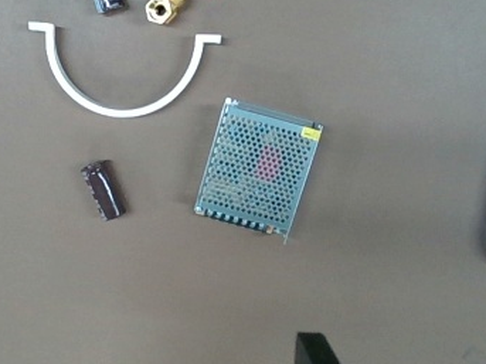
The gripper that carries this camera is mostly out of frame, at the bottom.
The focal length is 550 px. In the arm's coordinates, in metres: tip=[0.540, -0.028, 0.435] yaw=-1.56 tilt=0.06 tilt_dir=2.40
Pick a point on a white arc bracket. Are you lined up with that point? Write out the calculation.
White arc bracket: at (206, 38)
Where the gripper would land: (175, 157)
Error right in the picture ≈ 0.034 m
Error up in the picture ≈ 0.125 m
Picture right, in the arm's axes = (cos(yaw), sin(yaw)) = (cos(-1.56), sin(-1.56)) = (0.011, -1.000)
Picture up, in the arm's axes = (-sin(yaw), cos(yaw)) = (1.000, 0.011)
Move = error right × picture right + error up × picture up = 0.034 × (0.011, -1.000) + 0.125 × (1.000, 0.011) = (0.125, -0.033) m
New position = tip + move = (0.540, -0.028) + (0.125, -0.033) = (0.665, -0.061) m
Distance to move = √(0.125² + (-0.033)²) = 0.129 m
Lined up (within 0.02 m)? 0.129 ≥ 0.02, so no
